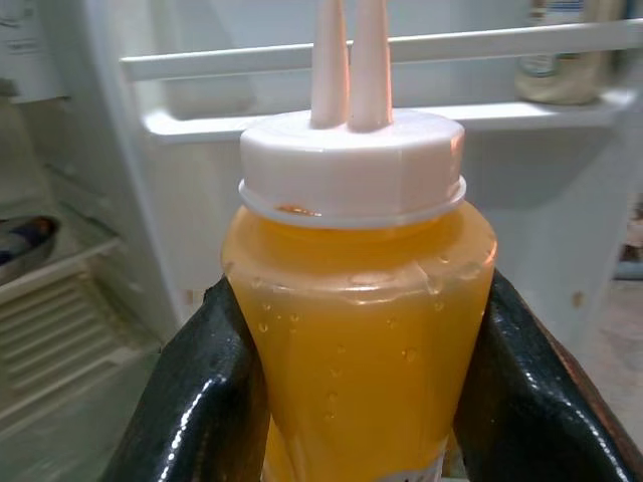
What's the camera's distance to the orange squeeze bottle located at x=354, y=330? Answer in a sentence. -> The depth at the orange squeeze bottle located at x=354, y=330 is 5.7 centimetres.
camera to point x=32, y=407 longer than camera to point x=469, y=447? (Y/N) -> Y.
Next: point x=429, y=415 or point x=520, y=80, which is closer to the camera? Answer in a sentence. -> Of point x=429, y=415 and point x=520, y=80, the camera is closer to point x=429, y=415.
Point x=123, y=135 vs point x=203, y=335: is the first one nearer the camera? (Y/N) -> N.
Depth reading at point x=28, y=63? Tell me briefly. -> Looking through the camera, point x=28, y=63 is about 39.8 centimetres away.
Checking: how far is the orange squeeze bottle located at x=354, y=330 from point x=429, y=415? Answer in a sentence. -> Going straight from the orange squeeze bottle located at x=354, y=330 to point x=429, y=415 covers 2.4 centimetres.
